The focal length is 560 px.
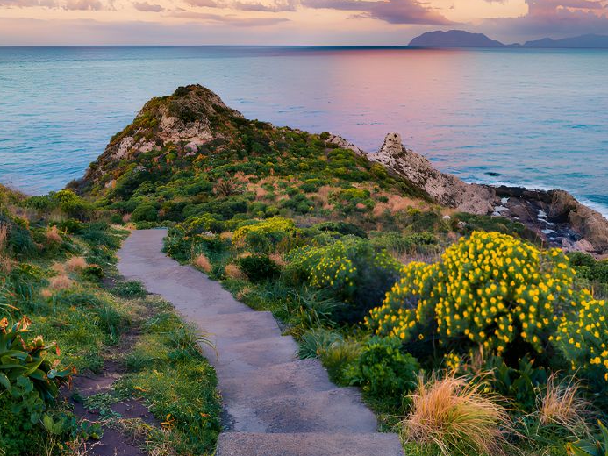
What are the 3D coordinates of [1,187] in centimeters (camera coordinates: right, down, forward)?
(-1301, -175, 2344)

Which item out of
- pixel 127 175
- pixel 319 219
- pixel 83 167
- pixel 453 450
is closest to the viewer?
pixel 453 450

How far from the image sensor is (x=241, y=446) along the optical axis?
17.2 ft

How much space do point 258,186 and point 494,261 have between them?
999 inches

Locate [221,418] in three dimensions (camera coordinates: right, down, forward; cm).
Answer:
(-94, 217, 633)

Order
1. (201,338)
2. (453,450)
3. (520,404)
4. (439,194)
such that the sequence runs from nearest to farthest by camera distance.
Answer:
(453,450) → (520,404) → (201,338) → (439,194)

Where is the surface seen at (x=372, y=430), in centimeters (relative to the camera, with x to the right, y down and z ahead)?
(72, 215, 600)

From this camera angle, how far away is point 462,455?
537 centimetres

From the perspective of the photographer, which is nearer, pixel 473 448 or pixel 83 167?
pixel 473 448

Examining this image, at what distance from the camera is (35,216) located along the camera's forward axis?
20.7 metres

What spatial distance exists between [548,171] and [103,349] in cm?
5631

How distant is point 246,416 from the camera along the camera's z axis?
6.39 meters

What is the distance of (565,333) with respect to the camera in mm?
6569

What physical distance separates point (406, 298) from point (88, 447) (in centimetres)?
489

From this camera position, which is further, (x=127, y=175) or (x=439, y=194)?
(x=439, y=194)

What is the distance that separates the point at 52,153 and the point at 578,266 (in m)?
56.8

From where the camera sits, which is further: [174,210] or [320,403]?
[174,210]

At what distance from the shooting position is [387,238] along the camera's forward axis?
689 inches

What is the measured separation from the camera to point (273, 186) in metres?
31.9

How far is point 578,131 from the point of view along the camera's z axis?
8062 centimetres

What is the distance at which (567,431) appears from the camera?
5926mm

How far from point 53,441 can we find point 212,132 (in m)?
37.2

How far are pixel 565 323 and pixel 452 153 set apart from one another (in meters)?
61.4
